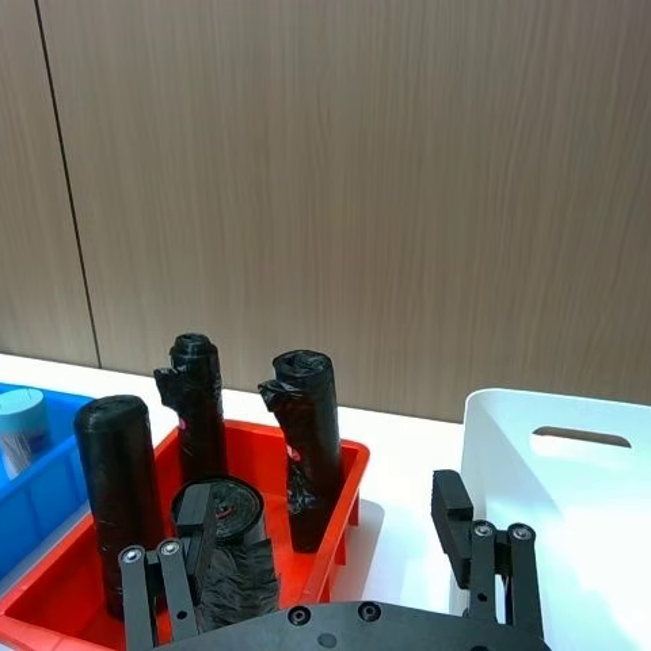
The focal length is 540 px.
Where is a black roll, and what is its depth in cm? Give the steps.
Position in the image: (113, 427)
Opposite edges: (92, 510), (159, 501)
Size in pixels = sqrt((159 - 92)^2 + (510 - 501)^2) = 68 px
Real size ≈ 4.2 cm
Depth = focal length * real size / size in pixels = 540 * 4.2 / 68 = 33.4 cm
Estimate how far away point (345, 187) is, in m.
0.574
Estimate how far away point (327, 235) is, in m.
0.600
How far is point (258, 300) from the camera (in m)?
0.655
